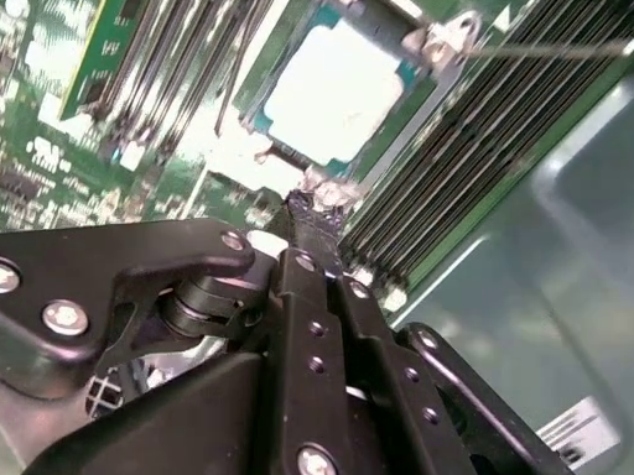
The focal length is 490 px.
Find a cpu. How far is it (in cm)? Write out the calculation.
Position in the image: (346, 89)
Edge pixels: (295, 148), (370, 42)
Span in the image = √((370 - 295)² + (148 - 42)²) = 130 px
Real span ≈ 4.8 cm
Distance from the camera = focal length · real span / span in the image = 490 · 4.8 / 130 = 18.1 cm
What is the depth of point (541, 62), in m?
0.18
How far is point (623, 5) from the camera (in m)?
0.17
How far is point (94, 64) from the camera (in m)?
0.17
